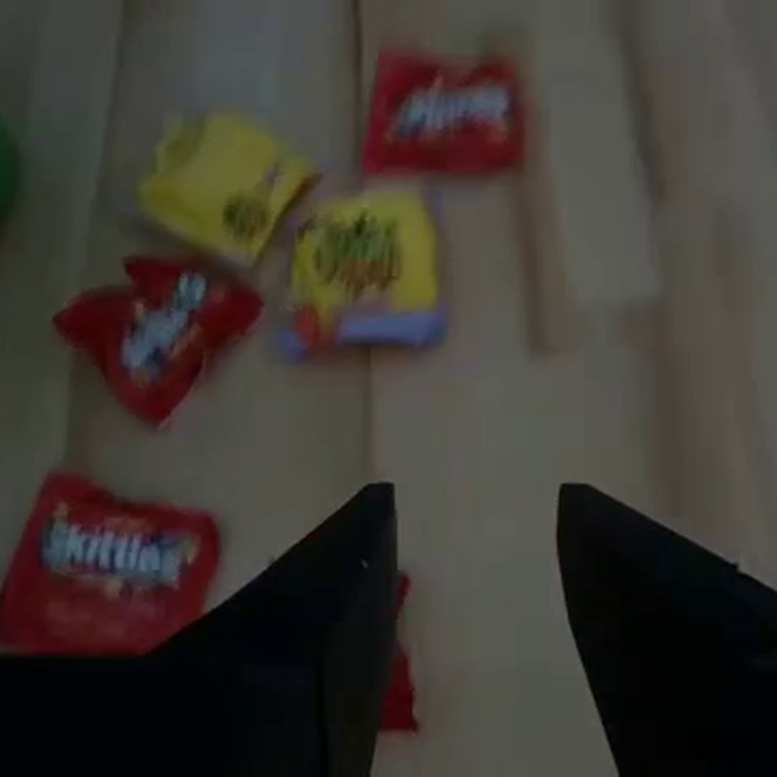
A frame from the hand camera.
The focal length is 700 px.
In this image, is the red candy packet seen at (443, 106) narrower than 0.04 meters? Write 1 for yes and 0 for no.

0

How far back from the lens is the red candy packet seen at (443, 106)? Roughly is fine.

approximately 0.35 meters

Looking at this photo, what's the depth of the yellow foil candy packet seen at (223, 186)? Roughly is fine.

approximately 0.34 meters

